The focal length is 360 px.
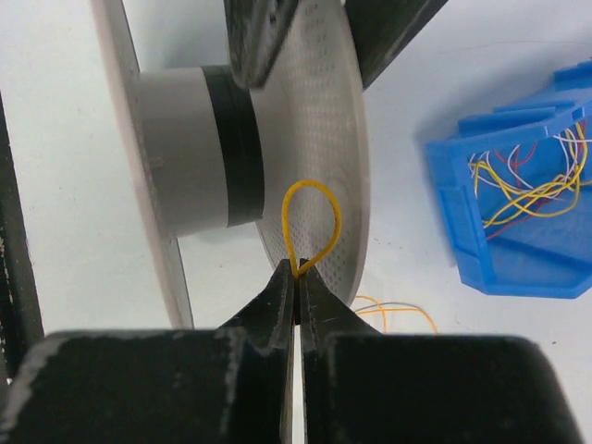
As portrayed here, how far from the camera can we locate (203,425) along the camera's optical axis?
0.029 m

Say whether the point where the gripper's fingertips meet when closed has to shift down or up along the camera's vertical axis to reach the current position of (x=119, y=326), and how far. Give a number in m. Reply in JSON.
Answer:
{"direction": "down", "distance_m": 0.065}

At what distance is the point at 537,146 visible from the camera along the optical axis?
0.390 meters

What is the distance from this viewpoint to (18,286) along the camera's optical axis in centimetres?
25.9

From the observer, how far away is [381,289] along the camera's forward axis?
366 millimetres

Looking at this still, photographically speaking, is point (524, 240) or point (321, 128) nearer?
point (321, 128)

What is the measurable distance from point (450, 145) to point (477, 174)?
93 mm

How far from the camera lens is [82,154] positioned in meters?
0.254

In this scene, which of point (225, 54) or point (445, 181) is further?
point (445, 181)

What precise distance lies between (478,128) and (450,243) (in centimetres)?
11.1

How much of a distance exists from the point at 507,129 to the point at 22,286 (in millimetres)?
376

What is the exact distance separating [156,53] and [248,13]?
0.691ft

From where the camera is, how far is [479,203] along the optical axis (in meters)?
0.381

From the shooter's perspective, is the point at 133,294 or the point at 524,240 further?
the point at 524,240

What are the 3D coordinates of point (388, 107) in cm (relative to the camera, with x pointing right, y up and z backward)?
(8.1, 10.6, -32.7)

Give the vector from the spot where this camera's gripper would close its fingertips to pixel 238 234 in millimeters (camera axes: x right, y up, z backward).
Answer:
(-51, 8, -154)

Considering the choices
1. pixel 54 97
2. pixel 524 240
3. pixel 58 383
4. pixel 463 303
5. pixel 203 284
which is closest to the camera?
pixel 58 383

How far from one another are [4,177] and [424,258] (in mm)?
363

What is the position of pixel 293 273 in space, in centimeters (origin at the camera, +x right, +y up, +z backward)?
(-0.2, -1.6, -12.2)

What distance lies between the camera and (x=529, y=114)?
0.905ft

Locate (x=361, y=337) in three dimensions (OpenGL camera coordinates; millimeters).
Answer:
(6, -11, -34)

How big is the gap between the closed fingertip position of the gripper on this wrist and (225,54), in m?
0.196

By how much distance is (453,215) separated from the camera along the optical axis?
0.336 m

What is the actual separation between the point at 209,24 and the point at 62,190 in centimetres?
16.0

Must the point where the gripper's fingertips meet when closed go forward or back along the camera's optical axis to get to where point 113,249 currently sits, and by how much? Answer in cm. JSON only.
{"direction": "forward", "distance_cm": 12.4}

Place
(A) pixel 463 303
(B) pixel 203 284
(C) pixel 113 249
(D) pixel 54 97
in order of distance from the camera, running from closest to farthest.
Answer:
(D) pixel 54 97 → (C) pixel 113 249 → (B) pixel 203 284 → (A) pixel 463 303

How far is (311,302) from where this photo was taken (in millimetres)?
94
